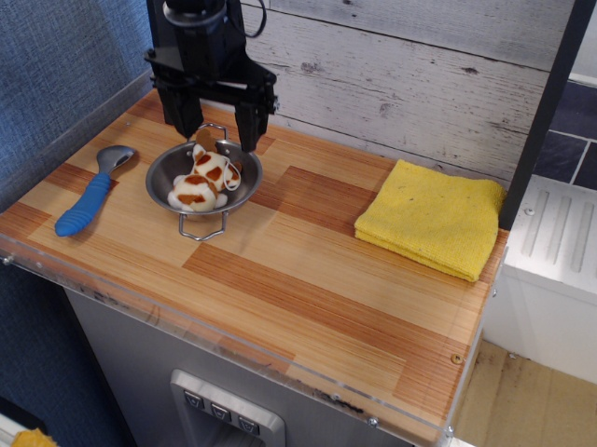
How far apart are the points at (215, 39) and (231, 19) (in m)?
0.02
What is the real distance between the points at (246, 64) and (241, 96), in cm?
2.2
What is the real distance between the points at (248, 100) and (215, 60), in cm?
3.4
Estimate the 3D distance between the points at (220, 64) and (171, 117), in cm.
7.1
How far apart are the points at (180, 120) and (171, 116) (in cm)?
0.8
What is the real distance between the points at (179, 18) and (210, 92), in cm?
6.6
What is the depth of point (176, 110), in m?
0.42
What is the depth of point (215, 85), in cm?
41.2
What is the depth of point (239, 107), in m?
0.40
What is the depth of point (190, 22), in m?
0.35
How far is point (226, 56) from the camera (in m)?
0.39
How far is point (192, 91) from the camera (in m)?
0.42
